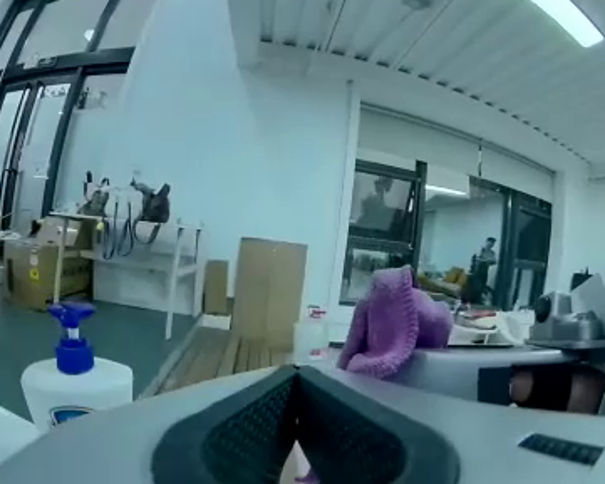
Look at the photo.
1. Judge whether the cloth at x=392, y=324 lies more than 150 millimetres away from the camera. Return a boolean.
false
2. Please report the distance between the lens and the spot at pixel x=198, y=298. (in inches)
79.6
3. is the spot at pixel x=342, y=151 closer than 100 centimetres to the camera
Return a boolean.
false
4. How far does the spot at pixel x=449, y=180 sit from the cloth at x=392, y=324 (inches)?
129.4
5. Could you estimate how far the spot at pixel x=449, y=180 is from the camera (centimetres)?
278.8
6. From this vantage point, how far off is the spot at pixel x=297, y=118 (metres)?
2.281
